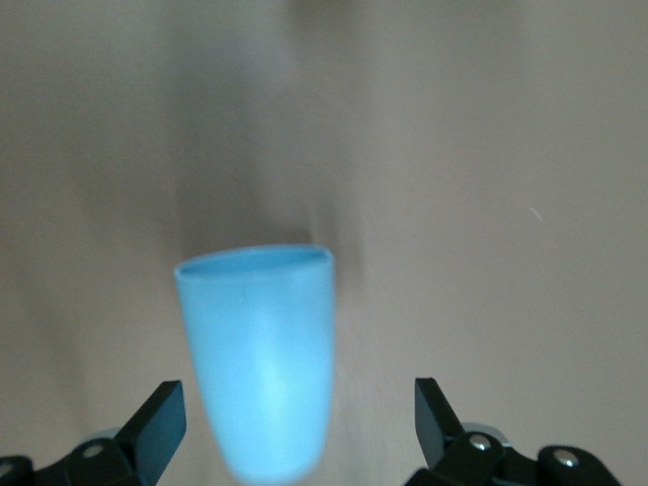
Q1. How far from the camera would you say the cup at x=261, y=354 is in inches? Round it. Spell it out.
A1. Seven inches

Q2. What is the distance between the camera and the spot at pixel x=237, y=234 in inches? Round it. Spell it out.
A2. Nine inches

Q3. What depth does the camera see the spot at pixel x=158, y=127 at in inches? Round it. Spell it out.
A3. Nine inches

